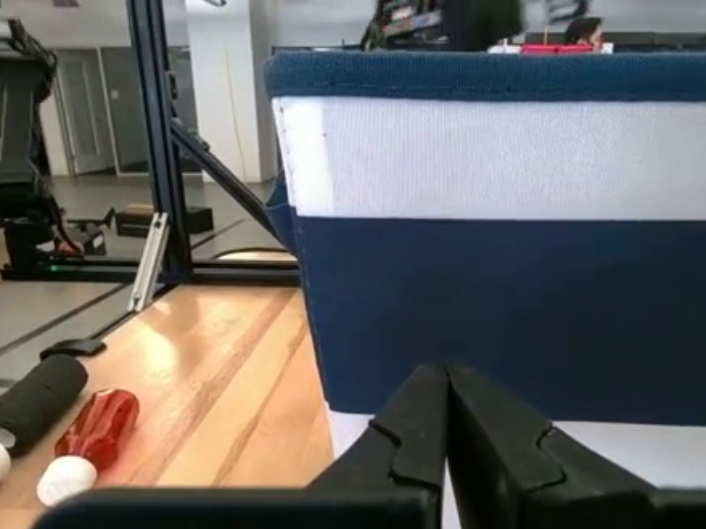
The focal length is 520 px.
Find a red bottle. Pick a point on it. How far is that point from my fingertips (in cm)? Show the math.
Where the fingertips would meet: pixel (440, 380), depth ≈ 10.9 cm
Red bottle: pixel (89, 447), depth ≈ 36.9 cm
Forward = object depth − fingertip depth = 36.9 − 10.9 = 26.0 cm
Right of the fingertips ≈ -22.5 cm
Down from the fingertips ≈ 9.3 cm
Distance = √(forward² + right² + down²) = √(26.0² + (-22.5)² + 9.3²) = 35.6 cm
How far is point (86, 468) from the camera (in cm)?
34.2
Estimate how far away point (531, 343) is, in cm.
14.0
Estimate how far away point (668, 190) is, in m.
0.12
